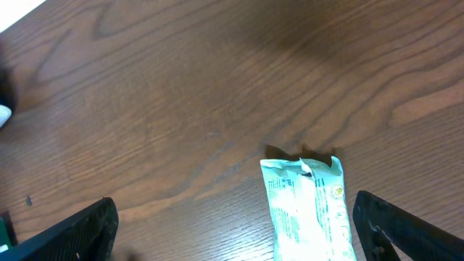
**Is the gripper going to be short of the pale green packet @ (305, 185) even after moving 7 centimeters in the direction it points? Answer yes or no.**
Yes

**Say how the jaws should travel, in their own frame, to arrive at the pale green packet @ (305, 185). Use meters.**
0.07 meters to the right, then 0.07 meters down, then 0.11 meters forward

